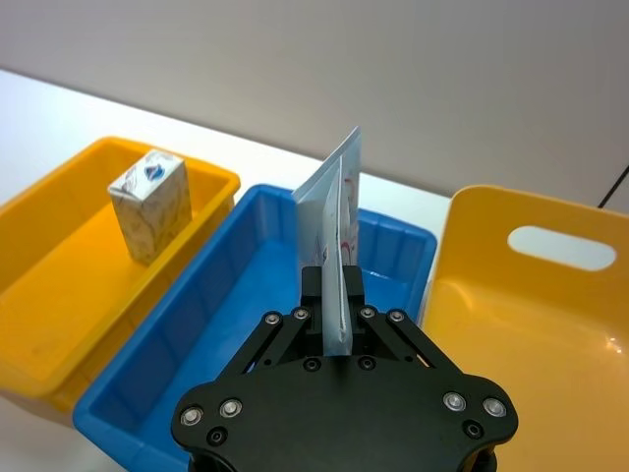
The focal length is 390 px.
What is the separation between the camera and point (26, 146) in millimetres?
546

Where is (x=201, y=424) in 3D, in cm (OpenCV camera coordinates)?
(-3.0, 5.1, 10.2)

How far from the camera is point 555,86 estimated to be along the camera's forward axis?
357mm

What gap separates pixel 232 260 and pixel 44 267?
201 millimetres

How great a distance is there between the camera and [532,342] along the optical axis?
346 millimetres

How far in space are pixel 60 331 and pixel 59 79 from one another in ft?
1.698

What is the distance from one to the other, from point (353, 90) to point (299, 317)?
0.361 m

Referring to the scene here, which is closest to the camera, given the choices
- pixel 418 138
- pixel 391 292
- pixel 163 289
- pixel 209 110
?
pixel 163 289

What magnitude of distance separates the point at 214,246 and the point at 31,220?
203mm

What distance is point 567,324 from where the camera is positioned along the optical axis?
0.356 m

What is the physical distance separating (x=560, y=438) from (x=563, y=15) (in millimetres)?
342

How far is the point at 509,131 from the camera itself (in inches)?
15.93

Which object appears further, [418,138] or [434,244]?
[418,138]

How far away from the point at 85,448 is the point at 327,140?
413mm

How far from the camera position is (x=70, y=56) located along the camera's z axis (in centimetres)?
60.9

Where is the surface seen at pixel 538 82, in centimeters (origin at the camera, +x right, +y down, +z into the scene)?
(20.9, -14.4, 36.1)

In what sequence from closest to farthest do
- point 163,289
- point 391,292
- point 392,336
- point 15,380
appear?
point 392,336 < point 15,380 < point 163,289 < point 391,292

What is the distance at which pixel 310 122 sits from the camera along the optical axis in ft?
1.664

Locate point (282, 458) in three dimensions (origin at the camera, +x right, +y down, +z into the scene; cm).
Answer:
(-0.8, 5.4, 9.2)

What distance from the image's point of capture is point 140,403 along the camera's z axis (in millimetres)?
284

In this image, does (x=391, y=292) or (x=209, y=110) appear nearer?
(x=391, y=292)

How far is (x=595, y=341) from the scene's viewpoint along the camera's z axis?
343 mm

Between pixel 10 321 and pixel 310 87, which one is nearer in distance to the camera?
pixel 10 321
